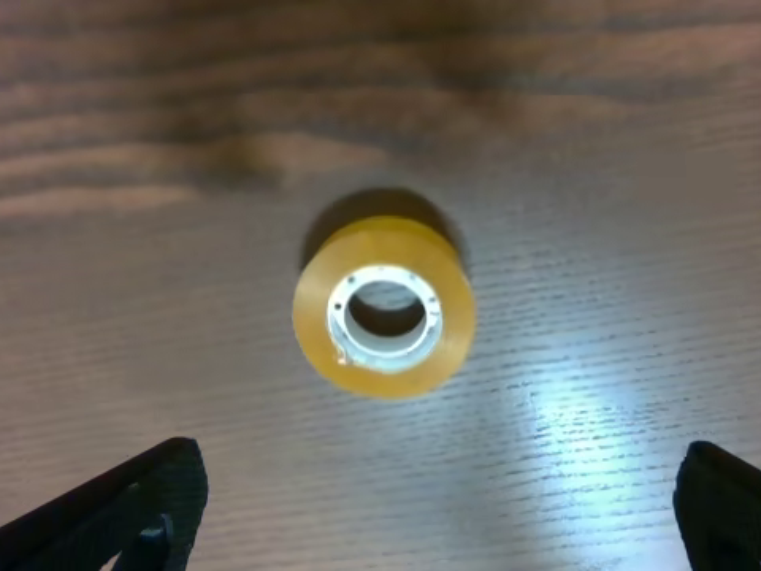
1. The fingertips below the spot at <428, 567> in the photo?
no
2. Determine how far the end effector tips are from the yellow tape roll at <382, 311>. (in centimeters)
about 8.4 centimeters
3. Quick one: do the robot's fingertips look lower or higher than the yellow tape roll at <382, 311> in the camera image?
lower
